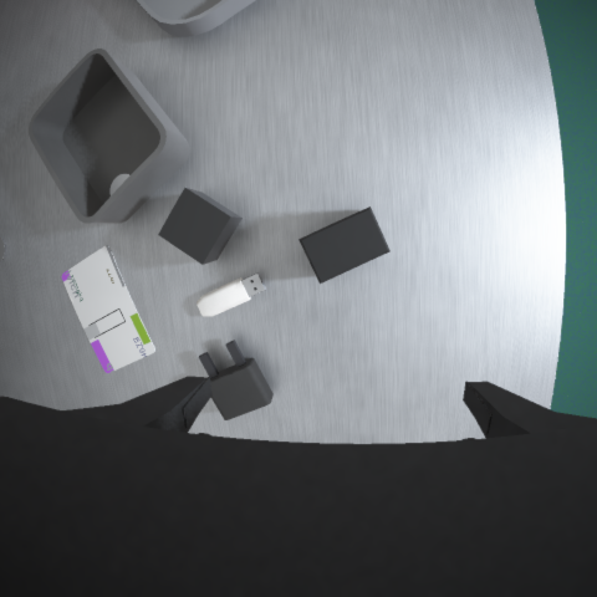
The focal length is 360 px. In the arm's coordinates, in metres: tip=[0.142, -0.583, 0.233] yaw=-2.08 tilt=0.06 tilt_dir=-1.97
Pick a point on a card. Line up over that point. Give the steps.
Card: at (107, 311)
Spot straight below the gripper: (327, 298)
Offset right in the image ≈ -0.163 m
Offset up in the image ≈ -0.011 m
Image right, in the arm's axes = (cos(yaw), sin(yaw)) = (cos(-2.08), sin(-2.08)) = (-0.487, -0.873)
Image up, in the arm's axes = (-sin(yaw), cos(yaw)) = (0.873, -0.487)
Move = offset right × image right + offset up × image up = -0.163 × (-0.487, -0.873) + (-0.011) × (0.873, -0.487) = (0.070, 0.148) m
Target = tip + move = (0.142, -0.583) + (0.070, 0.148) = (0.212, -0.435) m
Distance to move = √(0.070² + 0.148²) = 0.164 m
Already lined up (within 0.02 m)? 0.164 ≥ 0.02, so no
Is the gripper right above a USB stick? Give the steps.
USB stick: at (230, 295)
Spot straight below the gripper: (327, 298)
Offset right in the image ≈ -0.062 m
Offset up in the image ≈ 0.003 m
Image right, in the arm's axes = (cos(yaw), sin(yaw)) = (cos(-2.08), sin(-2.08)) = (-0.487, -0.873)
Image up, in the arm's axes = (-sin(yaw), cos(yaw)) = (0.873, -0.487)
Move = offset right × image right + offset up × image up = -0.062 × (-0.487, -0.873) + 0.003 × (0.873, -0.487) = (0.033, 0.053) m
Target = tip + move = (0.142, -0.583) + (0.033, 0.053) = (0.175, -0.530) m
Distance to move = √(0.033² + 0.053²) = 0.062 m
Lined up (within 0.02 m)? 0.062 ≥ 0.02, so no
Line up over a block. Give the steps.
Block: at (345, 245)
Spot straight below the gripper: (327, 298)
Offset right in the image ≈ 0.008 m
Offset up in the image ≈ 0.037 m
Image right, in the arm's axes = (cos(yaw), sin(yaw)) = (cos(-2.08), sin(-2.08)) = (-0.487, -0.873)
Image up, in the arm's axes = (-sin(yaw), cos(yaw)) = (0.873, -0.487)
Move = offset right × image right + offset up × image up = 0.008 × (-0.487, -0.873) + 0.037 × (0.873, -0.487) = (0.028, -0.025) m
Target = tip + move = (0.142, -0.583) + (0.028, -0.025) = (0.170, -0.608) m
Distance to move = √(0.028² + (-0.025)²) = 0.038 m
Already lined up (within 0.02 m)? 0.038 ≥ 0.02, so no
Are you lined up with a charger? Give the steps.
Charger: at (236, 384)
Spot straight below the gripper: (327, 298)
Offset right in the image ≈ -0.060 m
Offset up in the image ≈ -0.055 m
Image right, in the arm's axes = (cos(yaw), sin(yaw)) = (cos(-2.08), sin(-2.08)) = (-0.487, -0.873)
Image up, in the arm's axes = (-sin(yaw), cos(yaw)) = (0.873, -0.487)
Move = offset right × image right + offset up × image up = -0.060 × (-0.487, -0.873) + (-0.055) × (0.873, -0.487) = (-0.019, 0.079) m
Target = tip + move = (0.142, -0.583) + (-0.019, 0.079) = (0.123, -0.504) m
Distance to move = √((-0.019)² + 0.079²) = 0.081 m
Lined up (within 0.02 m)? 0.081 ≥ 0.02, so no
